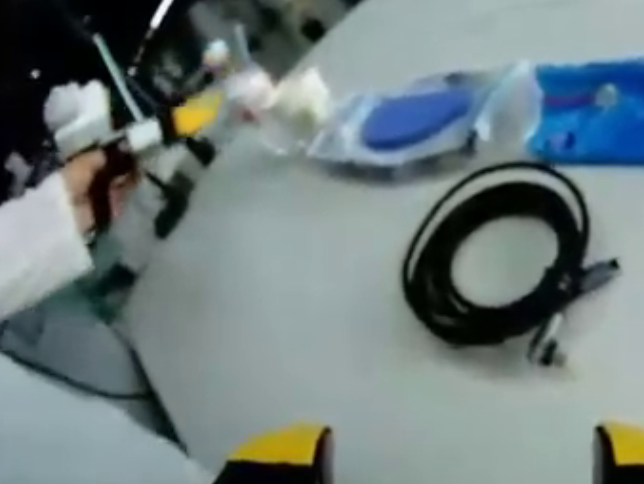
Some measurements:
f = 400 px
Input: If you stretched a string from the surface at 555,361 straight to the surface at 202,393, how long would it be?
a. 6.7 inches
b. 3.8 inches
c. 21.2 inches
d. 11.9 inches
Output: d
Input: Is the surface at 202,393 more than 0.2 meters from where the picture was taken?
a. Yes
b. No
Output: a
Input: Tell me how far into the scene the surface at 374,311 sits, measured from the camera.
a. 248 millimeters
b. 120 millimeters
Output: a
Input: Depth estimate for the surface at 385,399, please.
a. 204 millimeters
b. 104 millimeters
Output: a
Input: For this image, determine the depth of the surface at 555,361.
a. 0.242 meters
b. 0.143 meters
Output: b
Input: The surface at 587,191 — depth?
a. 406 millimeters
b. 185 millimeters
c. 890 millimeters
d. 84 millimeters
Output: b
